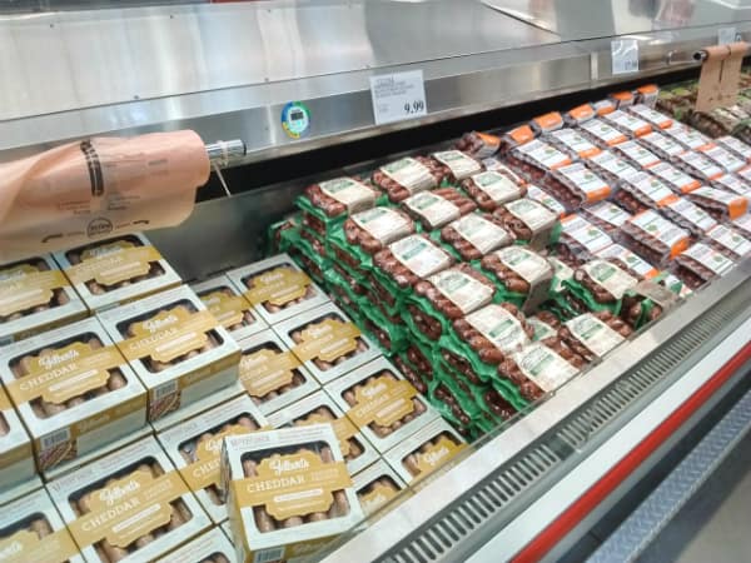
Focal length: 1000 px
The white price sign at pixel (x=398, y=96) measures sixteen centimetres across.
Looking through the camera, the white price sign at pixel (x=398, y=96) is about three hundred centimetres away.
